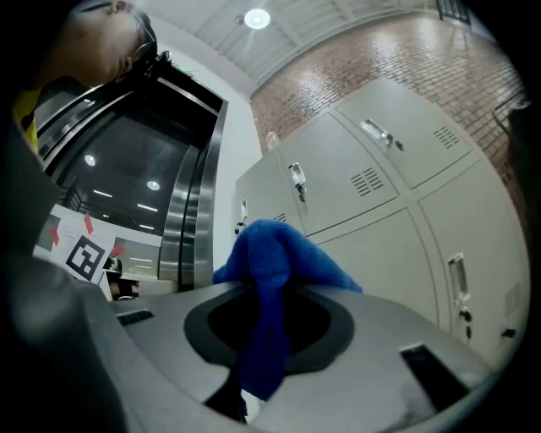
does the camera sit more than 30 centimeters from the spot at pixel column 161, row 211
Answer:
yes
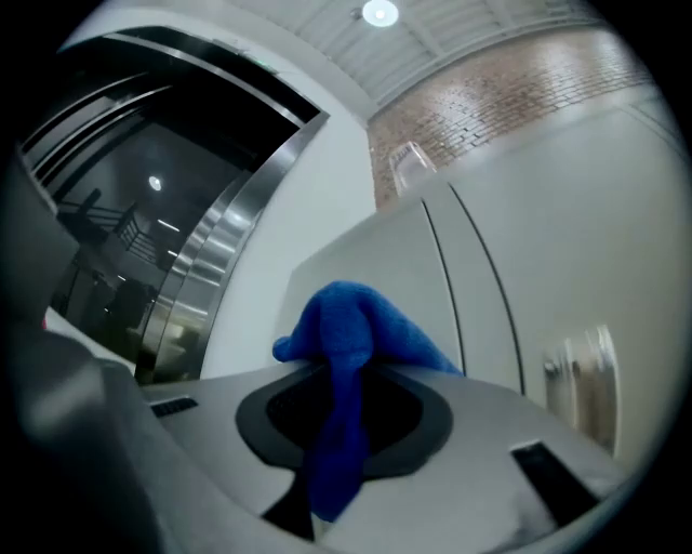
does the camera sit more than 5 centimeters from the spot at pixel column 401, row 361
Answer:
yes
